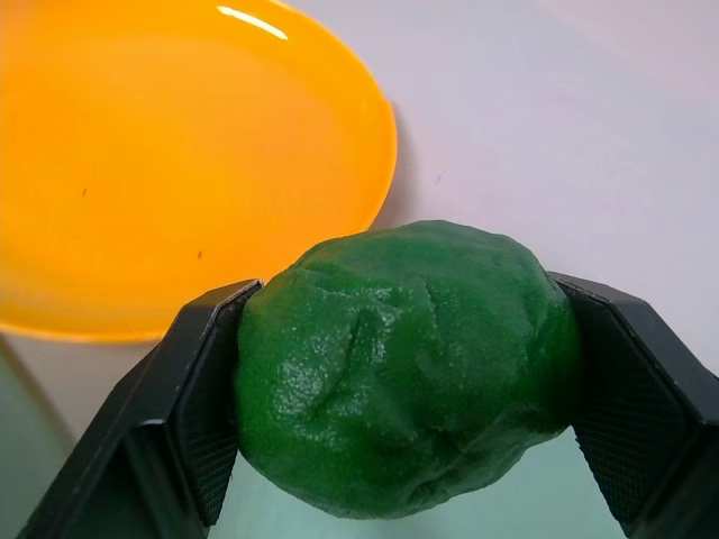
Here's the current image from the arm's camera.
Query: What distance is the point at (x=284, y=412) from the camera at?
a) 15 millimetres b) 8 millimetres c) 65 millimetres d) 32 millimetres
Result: c
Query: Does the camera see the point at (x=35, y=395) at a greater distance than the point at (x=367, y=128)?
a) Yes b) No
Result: b
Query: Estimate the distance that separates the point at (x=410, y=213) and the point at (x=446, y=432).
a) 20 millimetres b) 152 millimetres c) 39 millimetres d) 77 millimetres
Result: b
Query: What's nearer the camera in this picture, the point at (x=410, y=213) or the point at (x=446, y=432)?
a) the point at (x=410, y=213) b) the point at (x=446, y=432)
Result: b
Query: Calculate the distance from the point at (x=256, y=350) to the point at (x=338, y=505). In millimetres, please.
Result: 26 millimetres
